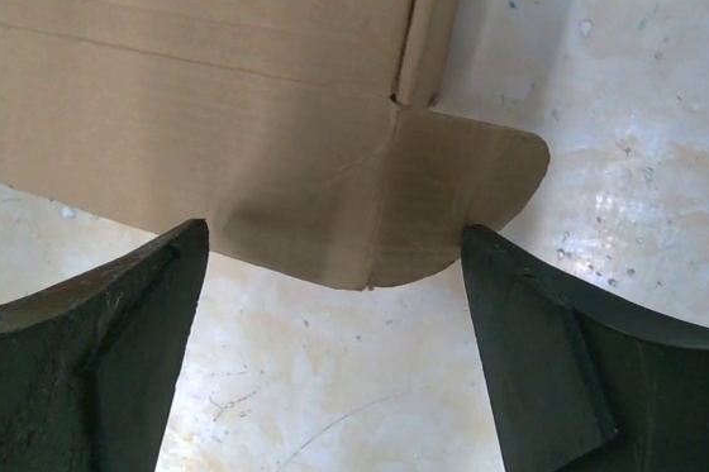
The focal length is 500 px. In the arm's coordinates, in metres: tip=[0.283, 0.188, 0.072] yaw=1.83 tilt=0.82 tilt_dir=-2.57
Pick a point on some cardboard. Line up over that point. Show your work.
Cardboard: at (174, 43)
Where the gripper would land: (330, 240)
Error right in the image ≈ -0.047 m
Error up in the image ≈ 0.059 m
Image right, in the arm's axes = (cos(yaw), sin(yaw)) = (cos(1.83), sin(1.83)) = (-0.256, 0.967)
Image up, in the arm's axes = (-sin(yaw), cos(yaw)) = (-0.967, -0.256)
Move = error right · image right + error up · image up = -0.047 · (-0.256, 0.967) + 0.059 · (-0.967, -0.256) = (-0.045, -0.061) m
Goal = tip + move = (0.283, 0.188) + (-0.045, -0.061) = (0.238, 0.127) m
Distance to move = √((-0.045)² + (-0.061)²) = 0.076 m
Lined up to begin with (within 0.02 m)? 0.076 ≥ 0.02, so no
